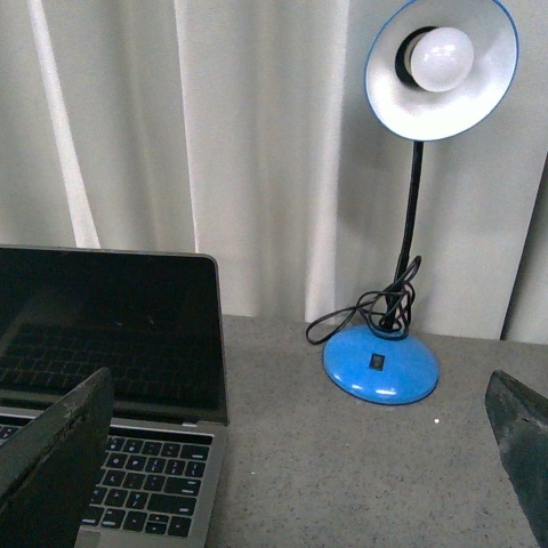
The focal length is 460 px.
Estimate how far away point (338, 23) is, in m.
0.452
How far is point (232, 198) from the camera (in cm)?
57.1
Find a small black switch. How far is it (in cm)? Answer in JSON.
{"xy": [378, 361], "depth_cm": 52.7}
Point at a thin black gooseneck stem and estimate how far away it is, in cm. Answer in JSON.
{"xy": [412, 206], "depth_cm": 49.9}
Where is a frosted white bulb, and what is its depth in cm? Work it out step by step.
Location: (438, 58)
Endpoints: (410, 59), (473, 59)
Apparent size = 473 − 410 = 63 px
Physical size ≈ 4.8 cm
Depth = focal length × physical size ÷ apparent size = 460 × 4.8 ÷ 63 = 35.0 cm
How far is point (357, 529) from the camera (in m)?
0.383
